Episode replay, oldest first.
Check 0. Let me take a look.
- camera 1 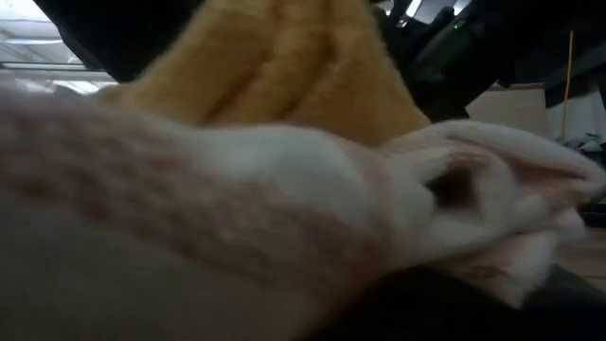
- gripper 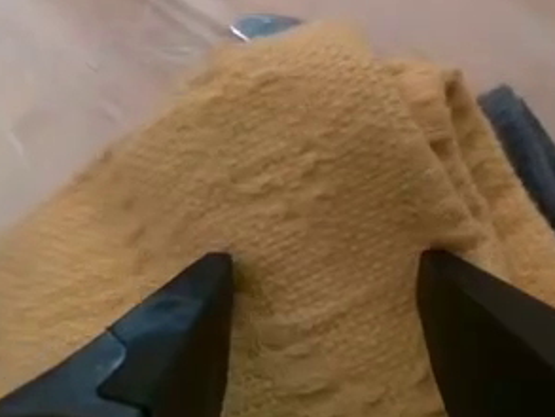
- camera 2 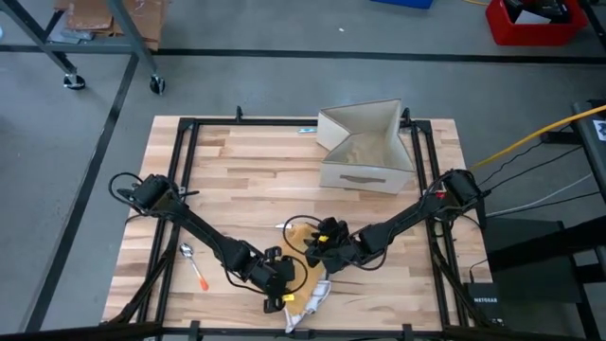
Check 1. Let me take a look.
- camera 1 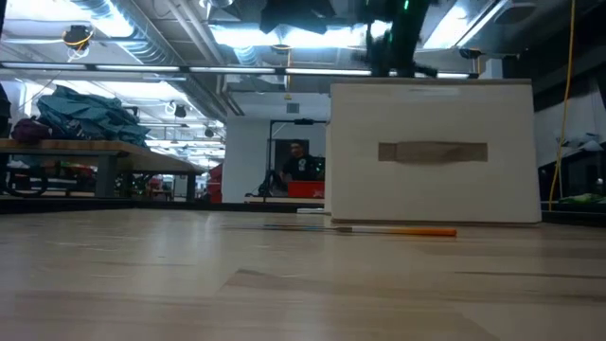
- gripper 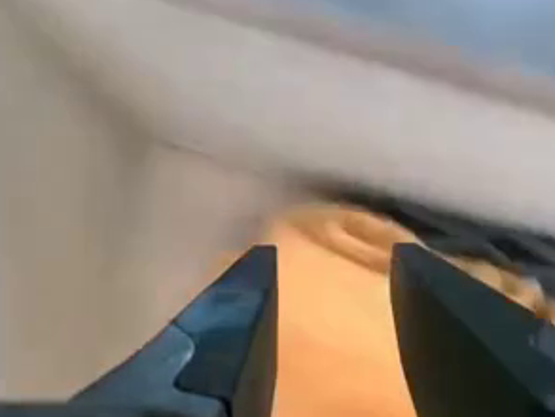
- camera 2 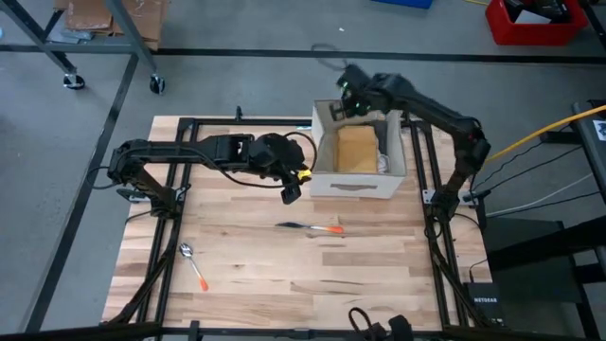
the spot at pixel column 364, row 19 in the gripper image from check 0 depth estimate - 20.3 cm.
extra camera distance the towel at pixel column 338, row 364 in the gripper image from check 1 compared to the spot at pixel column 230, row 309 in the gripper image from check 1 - 17.8 cm.
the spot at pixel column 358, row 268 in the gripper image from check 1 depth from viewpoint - 25.2 cm.
